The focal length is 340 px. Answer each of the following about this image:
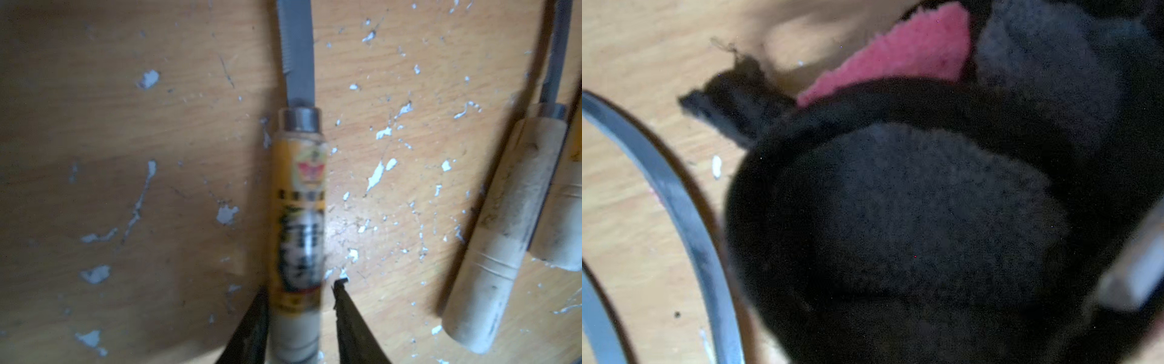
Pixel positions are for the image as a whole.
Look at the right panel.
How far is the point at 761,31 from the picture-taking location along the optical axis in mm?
127

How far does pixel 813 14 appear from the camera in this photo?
0.391ft

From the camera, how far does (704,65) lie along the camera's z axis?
5.46 inches

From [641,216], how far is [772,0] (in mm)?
108

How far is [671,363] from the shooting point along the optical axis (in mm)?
188

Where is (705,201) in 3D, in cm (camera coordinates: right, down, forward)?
(-6.8, 0.6, 15.6)

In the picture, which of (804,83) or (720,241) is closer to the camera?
(804,83)

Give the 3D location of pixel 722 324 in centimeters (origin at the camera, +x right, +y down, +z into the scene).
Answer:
(-6.2, 5.5, 16.6)

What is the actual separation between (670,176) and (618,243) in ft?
0.150

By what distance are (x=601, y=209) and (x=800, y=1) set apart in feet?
0.422

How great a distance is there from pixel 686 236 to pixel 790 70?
8.2cm

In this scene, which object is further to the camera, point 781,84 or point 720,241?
point 720,241

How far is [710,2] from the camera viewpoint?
0.427 ft

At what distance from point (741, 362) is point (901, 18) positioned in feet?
0.495

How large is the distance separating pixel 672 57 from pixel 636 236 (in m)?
0.078

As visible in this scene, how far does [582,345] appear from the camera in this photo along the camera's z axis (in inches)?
7.95

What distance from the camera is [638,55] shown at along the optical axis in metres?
0.147

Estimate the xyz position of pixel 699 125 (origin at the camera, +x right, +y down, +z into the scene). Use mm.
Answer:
(-68, -22, 146)

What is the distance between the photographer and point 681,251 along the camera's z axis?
0.168m

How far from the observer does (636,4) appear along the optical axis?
0.140m
